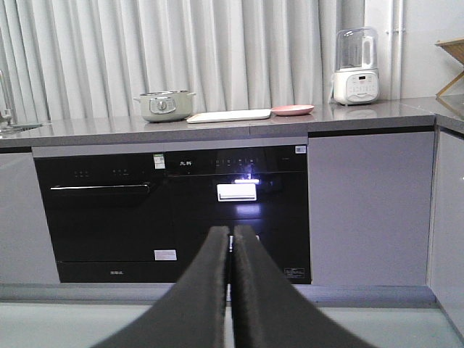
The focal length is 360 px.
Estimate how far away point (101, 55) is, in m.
2.127
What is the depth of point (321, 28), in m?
1.913
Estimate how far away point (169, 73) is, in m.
2.071
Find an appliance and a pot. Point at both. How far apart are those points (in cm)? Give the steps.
Appliance: at (357, 72), depth ≈ 173.5 cm
Pot: at (171, 105), depth ≈ 168.5 cm
Offset across the image ≈ 90.1 cm
Depth offset = 173.5 - 168.5 = 5.0 cm
Straight-line distance = √(offset across the image² + depth offset²) = √(90.1² + 5.0²) = 90.2 cm
